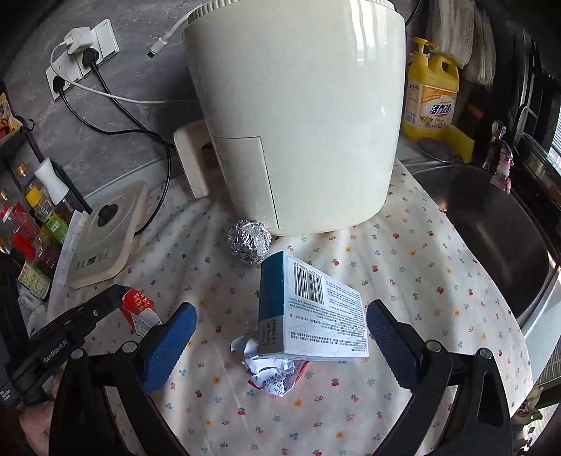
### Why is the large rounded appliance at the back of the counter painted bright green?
The large rounded appliance is not bright green; it is white or cream in colour.

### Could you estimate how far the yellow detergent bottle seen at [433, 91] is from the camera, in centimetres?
27.3 cm

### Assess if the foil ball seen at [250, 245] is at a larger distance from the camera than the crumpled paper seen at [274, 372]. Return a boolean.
true

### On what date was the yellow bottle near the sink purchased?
The photo does not show when the yellow bottle was purchased, so I cannot tell.

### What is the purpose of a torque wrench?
A torque wrench is used to tighten a fastener to a specified torque.

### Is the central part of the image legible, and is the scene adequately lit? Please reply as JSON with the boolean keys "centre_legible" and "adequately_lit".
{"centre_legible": true, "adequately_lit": true}

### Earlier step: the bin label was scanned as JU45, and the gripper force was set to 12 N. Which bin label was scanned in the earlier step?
The bin label scanned in the earlier step was JU45.

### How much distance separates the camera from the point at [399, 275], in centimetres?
20.8 cm

